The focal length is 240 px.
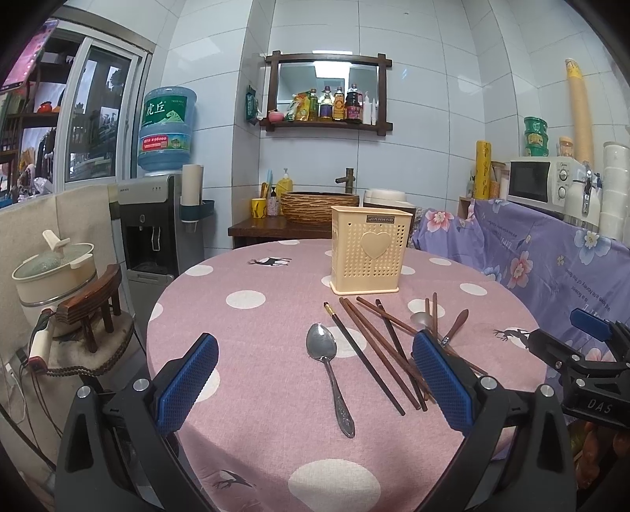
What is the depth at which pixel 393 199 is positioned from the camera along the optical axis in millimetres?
917

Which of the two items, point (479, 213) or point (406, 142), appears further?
point (406, 142)

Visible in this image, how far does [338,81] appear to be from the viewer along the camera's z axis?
116.7 centimetres

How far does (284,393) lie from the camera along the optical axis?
8.65 inches

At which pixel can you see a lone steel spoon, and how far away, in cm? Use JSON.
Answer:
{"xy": [328, 373], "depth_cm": 24.8}

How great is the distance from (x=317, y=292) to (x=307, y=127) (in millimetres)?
1193

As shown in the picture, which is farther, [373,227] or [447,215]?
[447,215]

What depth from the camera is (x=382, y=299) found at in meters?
0.429

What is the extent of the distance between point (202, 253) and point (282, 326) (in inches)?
37.66

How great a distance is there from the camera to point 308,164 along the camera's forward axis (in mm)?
1349

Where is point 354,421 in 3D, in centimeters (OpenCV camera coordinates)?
(3.6, 14.5, 18.7)

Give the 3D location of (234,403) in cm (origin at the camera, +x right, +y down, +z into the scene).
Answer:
(-8.0, 13.7, 19.9)

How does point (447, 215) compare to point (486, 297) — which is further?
point (447, 215)

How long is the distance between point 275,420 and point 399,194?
929 mm

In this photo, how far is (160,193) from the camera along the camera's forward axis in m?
0.762

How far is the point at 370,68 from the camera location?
1.111 m

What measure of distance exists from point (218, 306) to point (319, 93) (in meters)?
1.351

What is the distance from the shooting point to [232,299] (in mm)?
404
